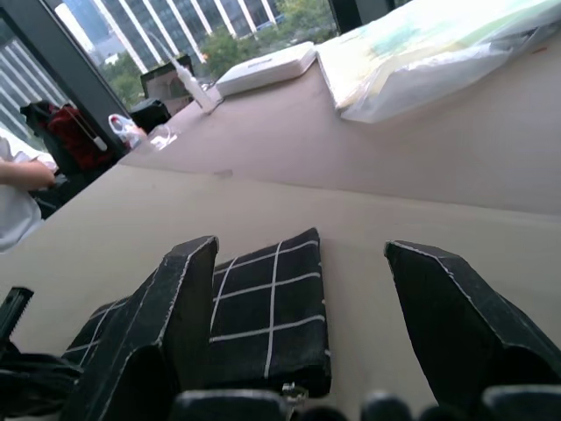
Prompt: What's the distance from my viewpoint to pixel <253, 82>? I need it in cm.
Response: 64.5

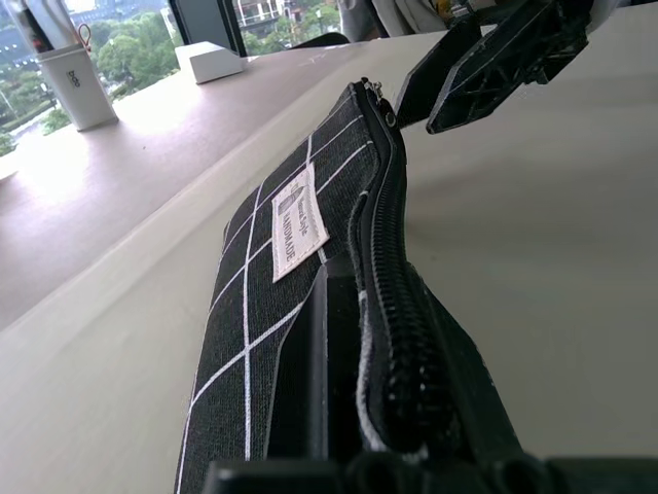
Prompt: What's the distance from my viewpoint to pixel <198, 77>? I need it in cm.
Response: 66.3

